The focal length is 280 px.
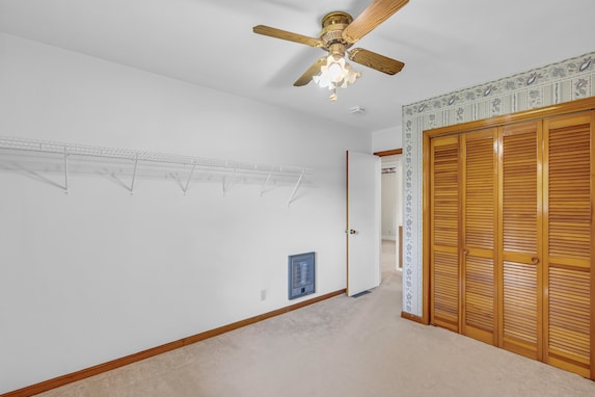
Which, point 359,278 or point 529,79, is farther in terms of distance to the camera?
point 359,278

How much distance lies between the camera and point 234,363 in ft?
7.59

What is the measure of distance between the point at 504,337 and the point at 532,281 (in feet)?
1.90

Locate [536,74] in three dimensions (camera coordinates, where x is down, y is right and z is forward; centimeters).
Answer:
(-102, 197, 232)

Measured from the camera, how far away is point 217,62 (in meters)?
2.25

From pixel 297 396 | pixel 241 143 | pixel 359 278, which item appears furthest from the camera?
pixel 359 278

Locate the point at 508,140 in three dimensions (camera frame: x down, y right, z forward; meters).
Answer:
(-0.51, 1.87, 2.50)

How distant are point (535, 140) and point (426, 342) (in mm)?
2019

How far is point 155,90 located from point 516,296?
3.63 m

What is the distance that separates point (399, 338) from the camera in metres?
2.73

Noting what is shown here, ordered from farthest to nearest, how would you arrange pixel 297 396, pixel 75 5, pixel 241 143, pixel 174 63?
pixel 241 143
pixel 174 63
pixel 297 396
pixel 75 5

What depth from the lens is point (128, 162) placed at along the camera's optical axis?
2.32 metres

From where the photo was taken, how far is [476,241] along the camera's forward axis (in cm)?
269

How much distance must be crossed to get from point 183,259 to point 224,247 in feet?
1.34

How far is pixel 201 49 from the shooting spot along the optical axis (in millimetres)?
2056

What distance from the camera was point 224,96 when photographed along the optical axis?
2864 millimetres

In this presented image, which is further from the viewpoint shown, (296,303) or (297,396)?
(296,303)

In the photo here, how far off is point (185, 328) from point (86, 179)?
1.52 metres

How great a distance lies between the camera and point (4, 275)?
1.84m

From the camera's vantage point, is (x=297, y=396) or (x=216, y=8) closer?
(x=216, y=8)

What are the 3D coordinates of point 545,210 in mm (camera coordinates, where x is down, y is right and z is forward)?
(99, 2028, 2291)

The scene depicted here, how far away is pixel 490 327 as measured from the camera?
8.48ft

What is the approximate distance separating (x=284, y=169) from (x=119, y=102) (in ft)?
5.54
